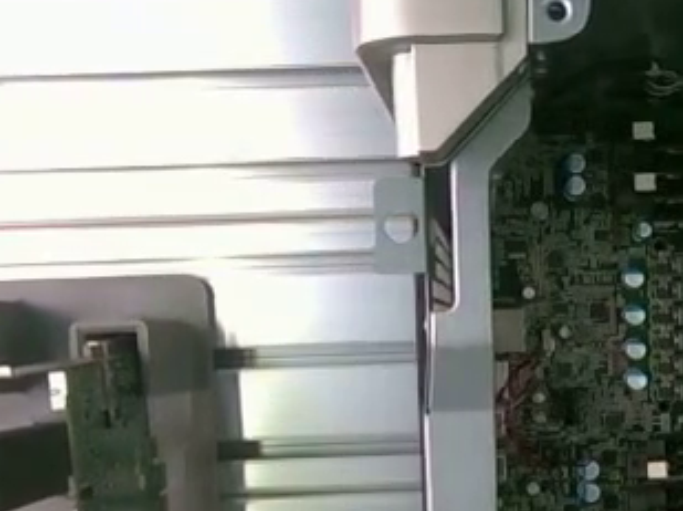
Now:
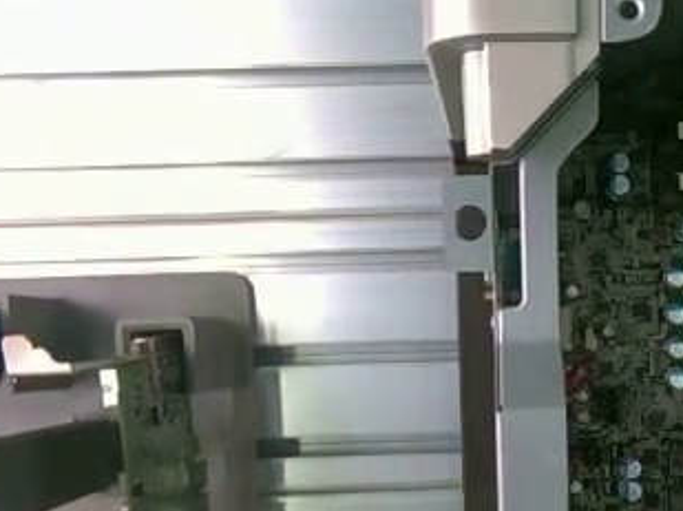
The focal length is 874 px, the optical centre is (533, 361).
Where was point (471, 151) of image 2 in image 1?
[403, 153]
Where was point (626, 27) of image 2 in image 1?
[554, 28]
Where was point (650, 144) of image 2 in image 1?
[608, 145]
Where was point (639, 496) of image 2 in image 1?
[598, 497]
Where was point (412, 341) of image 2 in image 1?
[373, 343]
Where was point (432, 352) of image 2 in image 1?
[393, 354]
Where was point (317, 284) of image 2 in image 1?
[278, 286]
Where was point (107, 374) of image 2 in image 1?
[56, 378]
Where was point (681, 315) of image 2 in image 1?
[639, 315]
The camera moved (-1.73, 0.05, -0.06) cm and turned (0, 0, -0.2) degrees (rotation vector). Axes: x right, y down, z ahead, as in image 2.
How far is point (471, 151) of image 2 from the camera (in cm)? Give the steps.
Same point in image 1: (403, 153)
Lens distortion: small
With the camera's turn undone = (403, 153) rotated by (0, 0, 0.2) degrees = (404, 153)
Disparity in x = 404 - 471 = -67 px
Pixels from centre = 404 - 533 = -129 px
Depth = (focal length × move right - pixels from centre × move ahead) / disparity = (874 × (-1.73) - (-129) × (-0.06)) / (-67) = (-1512.02 - 7.74) / (-67) = -1519.76 / (-67) = 22.7 cm
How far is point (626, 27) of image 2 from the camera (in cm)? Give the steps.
Same point in image 1: (554, 28)
Lens distortion: small
With the camera's turn undone = (554, 28) rotated by (0, 0, 0.2) degrees = (555, 28)
Disparity in x = 555 - 626 = -71 px
Pixels from centre = 555 - 533 = 22 px
Depth = (focal length × move right - pixels from centre × move ahead) / disparity = (874 × (-1.73) - 22 × (-0.06)) / (-71) = (-1512.02 - (-1.32)) / (-71) = -1510.7 / (-71) = 21.3 cm
